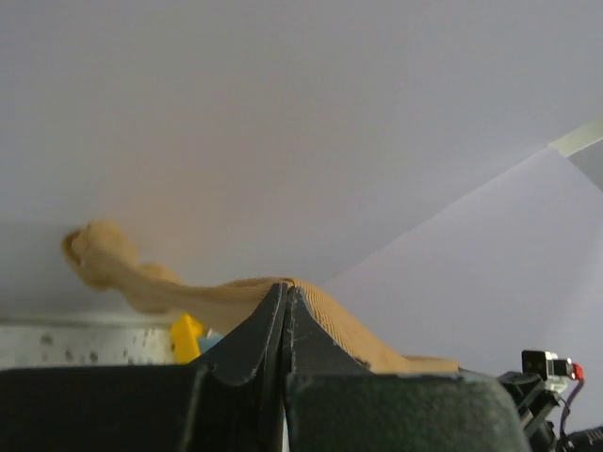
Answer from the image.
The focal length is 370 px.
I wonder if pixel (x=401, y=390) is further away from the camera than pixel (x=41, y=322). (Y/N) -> N.
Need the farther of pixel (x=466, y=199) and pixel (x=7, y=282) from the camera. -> pixel (x=466, y=199)
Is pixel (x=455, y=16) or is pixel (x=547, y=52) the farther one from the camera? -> pixel (x=547, y=52)
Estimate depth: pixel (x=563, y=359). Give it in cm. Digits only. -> 50
